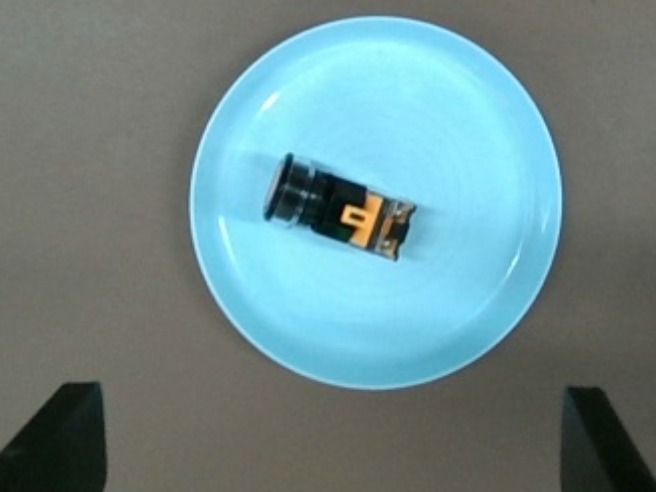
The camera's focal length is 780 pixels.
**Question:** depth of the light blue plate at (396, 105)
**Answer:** Roughly 401 millimeters.

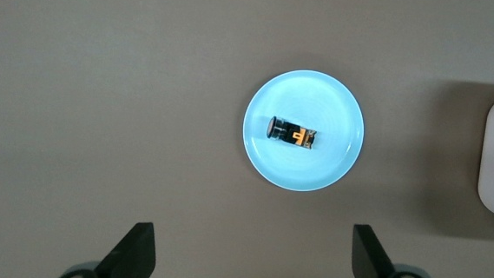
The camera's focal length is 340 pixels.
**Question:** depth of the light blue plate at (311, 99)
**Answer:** Roughly 527 millimeters.

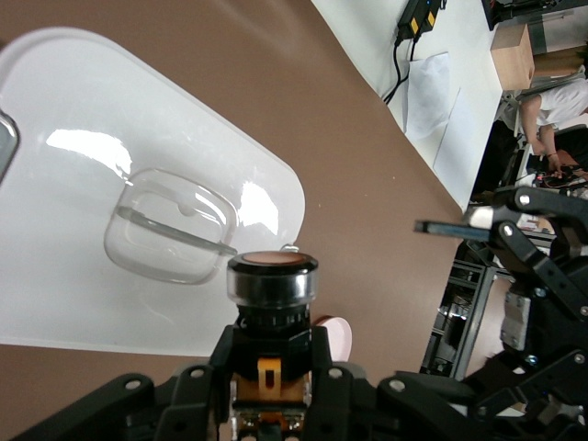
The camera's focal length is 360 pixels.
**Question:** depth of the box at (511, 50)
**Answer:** Roughly 1212 millimeters.

